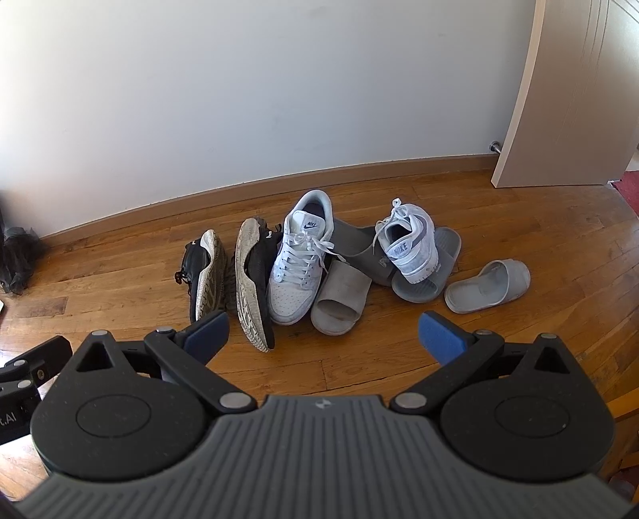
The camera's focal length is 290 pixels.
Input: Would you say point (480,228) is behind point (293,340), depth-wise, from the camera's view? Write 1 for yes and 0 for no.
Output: 1
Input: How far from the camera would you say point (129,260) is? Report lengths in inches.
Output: About 28.7 inches.
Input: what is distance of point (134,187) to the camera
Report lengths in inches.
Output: About 28.7 inches.
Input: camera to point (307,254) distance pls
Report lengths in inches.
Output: About 20.7 inches.
